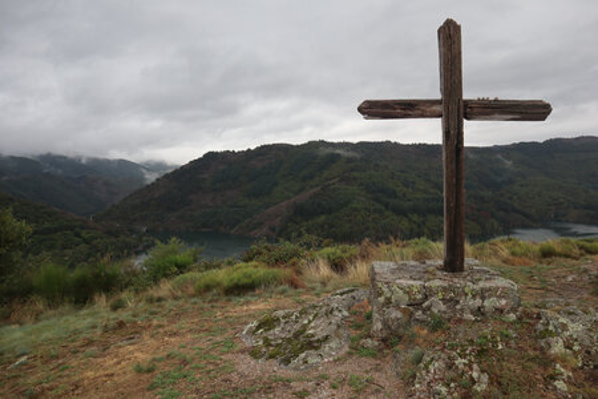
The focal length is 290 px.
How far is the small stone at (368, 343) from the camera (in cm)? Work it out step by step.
Edge pixels: (359, 342), (379, 343)
Real size ≈ 23.8 cm
Apparent size = sqrt((379 - 359)^2 + (343 - 342)^2) = 20 px
Depth = focal length * real size / apparent size = 290 * 23.8 / 20 = 345.1 cm
